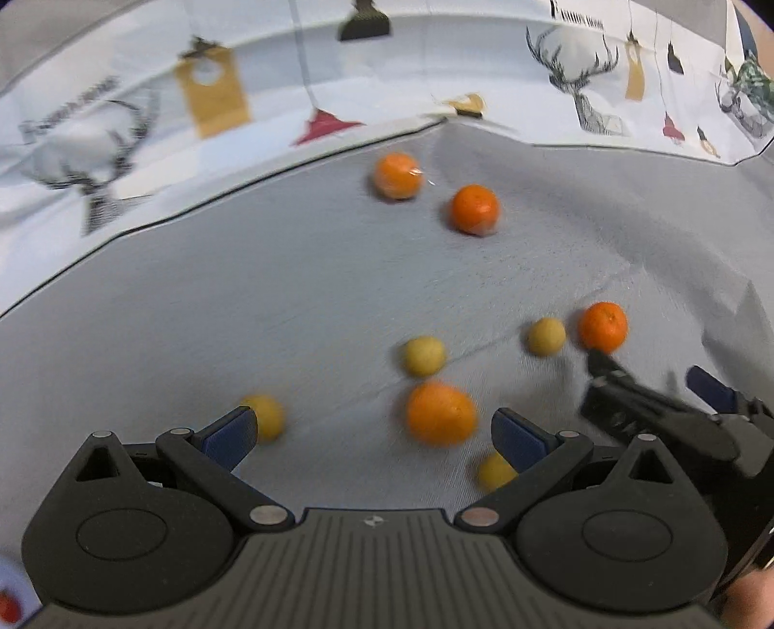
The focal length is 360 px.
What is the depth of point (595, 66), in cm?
34.8
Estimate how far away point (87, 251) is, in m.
0.258
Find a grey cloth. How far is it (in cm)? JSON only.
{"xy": [291, 289], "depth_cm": 24.4}
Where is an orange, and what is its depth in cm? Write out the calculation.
Location: (441, 415)
Edges: (406, 413), (476, 413)
Span in pixels = 476 - 406 = 70 px
True span ≈ 3.9 cm
Distance from the camera = focal length · true span / span in pixels = 360 · 3.9 / 70 = 20.1 cm
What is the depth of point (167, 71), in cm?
24.7
